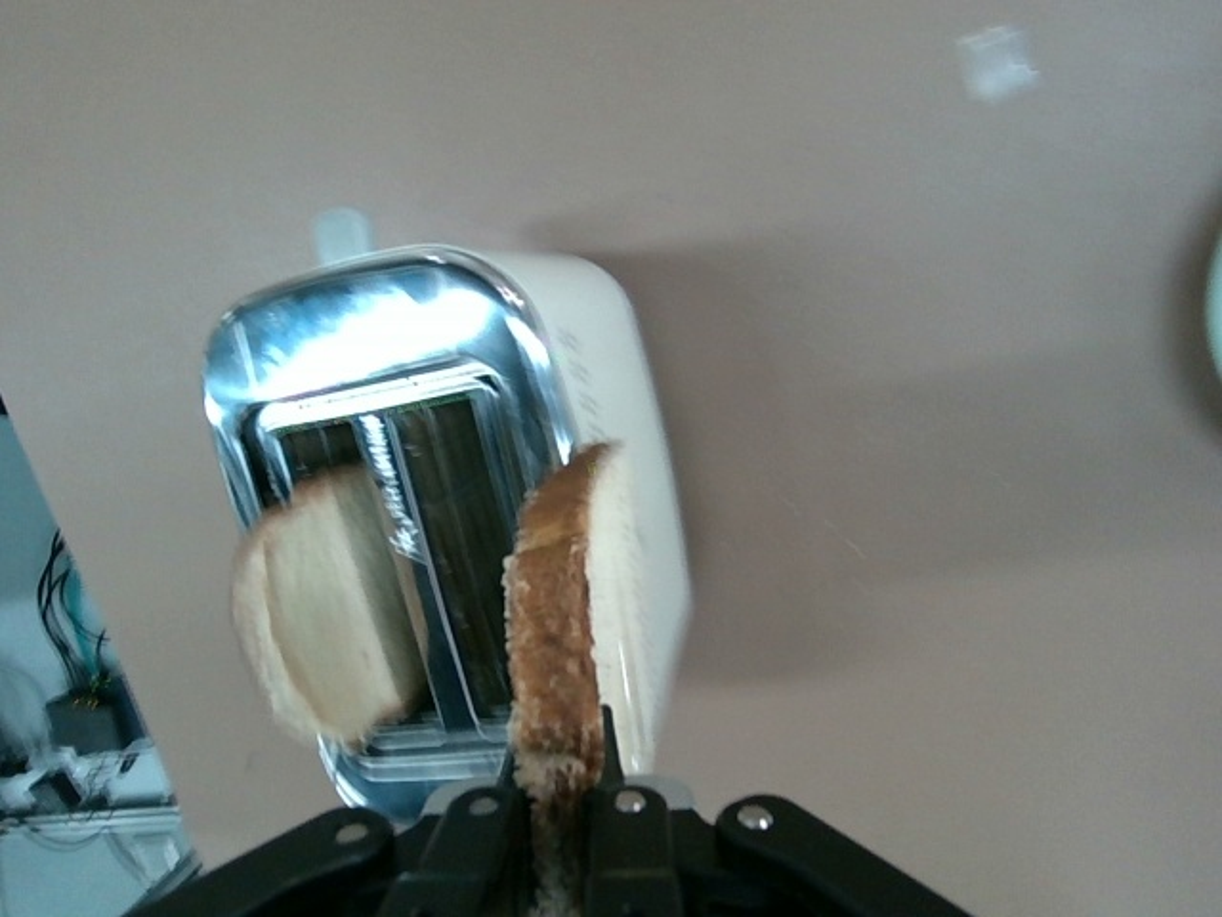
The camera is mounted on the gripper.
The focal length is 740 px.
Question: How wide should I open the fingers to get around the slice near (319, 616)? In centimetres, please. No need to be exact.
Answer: 7 centimetres

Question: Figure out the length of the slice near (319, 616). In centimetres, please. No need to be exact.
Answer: 10 centimetres

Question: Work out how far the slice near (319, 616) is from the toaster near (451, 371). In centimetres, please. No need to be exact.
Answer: 10 centimetres

